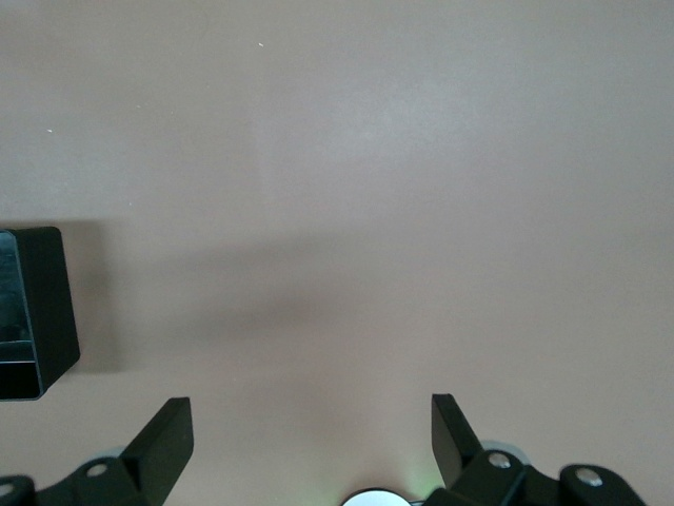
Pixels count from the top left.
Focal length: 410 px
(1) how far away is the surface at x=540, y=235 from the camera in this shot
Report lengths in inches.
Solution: 24.1
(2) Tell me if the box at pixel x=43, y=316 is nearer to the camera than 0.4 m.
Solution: no
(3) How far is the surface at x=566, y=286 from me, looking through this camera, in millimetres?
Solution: 626
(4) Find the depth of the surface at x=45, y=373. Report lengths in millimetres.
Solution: 561
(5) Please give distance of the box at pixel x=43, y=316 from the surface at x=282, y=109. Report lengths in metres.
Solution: 0.441
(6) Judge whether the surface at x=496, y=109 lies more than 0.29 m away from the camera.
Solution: yes
